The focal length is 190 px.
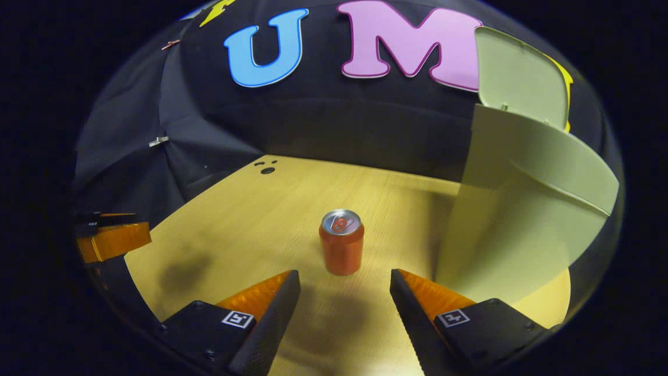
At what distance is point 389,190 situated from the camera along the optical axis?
1.631 feet

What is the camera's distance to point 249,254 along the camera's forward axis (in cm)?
31.6

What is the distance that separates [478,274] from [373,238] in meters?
0.228

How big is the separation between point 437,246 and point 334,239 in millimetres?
227

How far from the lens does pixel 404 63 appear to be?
30.3 centimetres

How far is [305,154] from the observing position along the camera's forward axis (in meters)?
0.673

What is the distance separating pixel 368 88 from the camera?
0.390 metres

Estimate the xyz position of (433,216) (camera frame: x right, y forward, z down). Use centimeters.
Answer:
(23.3, 38.9, 7.4)

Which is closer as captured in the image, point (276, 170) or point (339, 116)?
point (339, 116)

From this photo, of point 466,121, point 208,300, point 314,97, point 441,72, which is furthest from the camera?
point 314,97

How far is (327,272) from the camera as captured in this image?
0.285 m

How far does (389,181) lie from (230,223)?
458 mm

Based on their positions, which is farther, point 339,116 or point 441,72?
point 339,116

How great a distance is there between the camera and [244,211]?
1.450 feet

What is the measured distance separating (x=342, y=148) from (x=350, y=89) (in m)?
0.225

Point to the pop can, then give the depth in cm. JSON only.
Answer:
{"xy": [341, 242], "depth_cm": 22.5}

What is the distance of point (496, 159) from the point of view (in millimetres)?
119

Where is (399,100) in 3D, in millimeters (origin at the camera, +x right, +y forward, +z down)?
(154, 385, -242)
